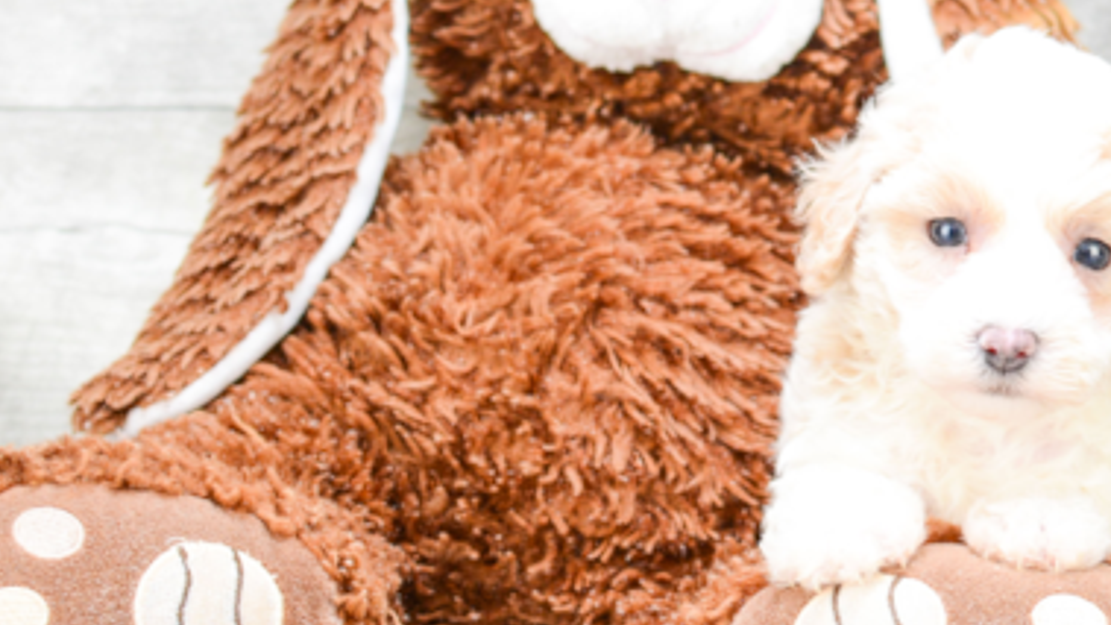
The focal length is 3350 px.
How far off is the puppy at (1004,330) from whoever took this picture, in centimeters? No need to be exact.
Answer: 99
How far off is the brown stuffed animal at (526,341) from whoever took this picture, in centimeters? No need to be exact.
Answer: 109
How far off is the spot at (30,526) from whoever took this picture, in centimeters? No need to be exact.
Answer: 100
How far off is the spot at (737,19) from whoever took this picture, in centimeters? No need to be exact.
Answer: 109
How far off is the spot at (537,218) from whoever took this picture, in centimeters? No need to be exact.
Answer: 110
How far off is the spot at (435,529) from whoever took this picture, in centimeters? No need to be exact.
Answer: 111
